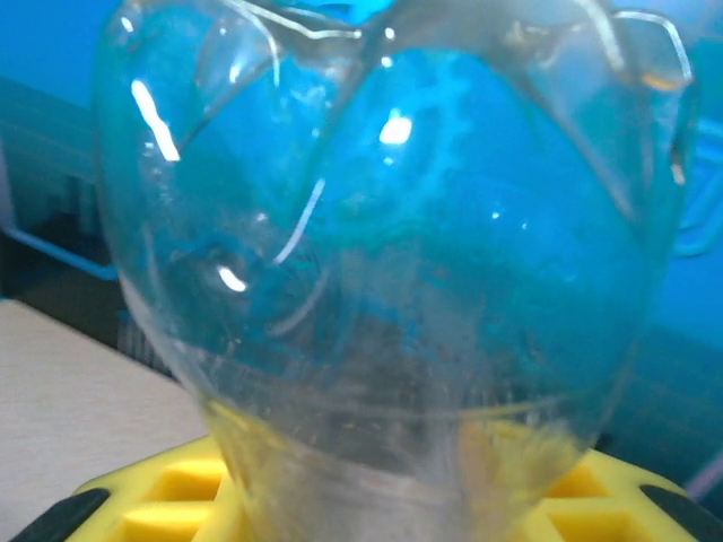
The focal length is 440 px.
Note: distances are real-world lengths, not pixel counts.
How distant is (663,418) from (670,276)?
0.173 meters

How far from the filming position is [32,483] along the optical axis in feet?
1.801

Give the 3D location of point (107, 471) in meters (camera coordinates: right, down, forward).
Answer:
(-0.341, 0.262, 0.584)

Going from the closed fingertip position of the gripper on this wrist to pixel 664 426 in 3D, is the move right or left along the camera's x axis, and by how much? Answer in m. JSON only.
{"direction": "right", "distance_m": 0.338}

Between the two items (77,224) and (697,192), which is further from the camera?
(77,224)

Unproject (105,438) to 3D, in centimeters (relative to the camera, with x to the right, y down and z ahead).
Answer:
(-36.6, 23.2, 62.3)

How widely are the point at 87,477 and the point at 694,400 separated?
734 mm

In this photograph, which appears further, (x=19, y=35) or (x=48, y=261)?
(x=48, y=261)

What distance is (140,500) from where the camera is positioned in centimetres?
6.0

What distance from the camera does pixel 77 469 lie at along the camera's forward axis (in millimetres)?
577

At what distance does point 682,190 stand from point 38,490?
78.7 cm

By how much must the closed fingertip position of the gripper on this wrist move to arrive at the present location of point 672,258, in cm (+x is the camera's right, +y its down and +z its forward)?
(29.7, -5.1, 32.9)

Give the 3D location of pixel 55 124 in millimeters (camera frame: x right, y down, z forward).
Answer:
(-433, -212, 616)

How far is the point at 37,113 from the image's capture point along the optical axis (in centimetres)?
61.9

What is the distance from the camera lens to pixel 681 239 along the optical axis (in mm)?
413

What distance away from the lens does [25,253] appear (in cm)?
74.5

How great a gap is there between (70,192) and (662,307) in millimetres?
786

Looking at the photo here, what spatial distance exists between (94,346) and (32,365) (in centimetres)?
9.0

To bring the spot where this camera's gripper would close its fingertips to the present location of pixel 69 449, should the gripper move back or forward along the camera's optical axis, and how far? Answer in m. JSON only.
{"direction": "forward", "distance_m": 0.503}

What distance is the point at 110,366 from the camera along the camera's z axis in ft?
2.393

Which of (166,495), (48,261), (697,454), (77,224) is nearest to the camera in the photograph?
(166,495)

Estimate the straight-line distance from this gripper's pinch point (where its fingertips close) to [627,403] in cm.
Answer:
51.3

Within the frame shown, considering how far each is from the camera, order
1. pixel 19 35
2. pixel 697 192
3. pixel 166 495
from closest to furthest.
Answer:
pixel 166 495, pixel 697 192, pixel 19 35

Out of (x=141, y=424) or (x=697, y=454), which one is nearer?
(x=697, y=454)

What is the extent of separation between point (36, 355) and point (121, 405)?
0.588 ft

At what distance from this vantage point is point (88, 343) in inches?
29.90

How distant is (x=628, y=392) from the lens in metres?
0.491
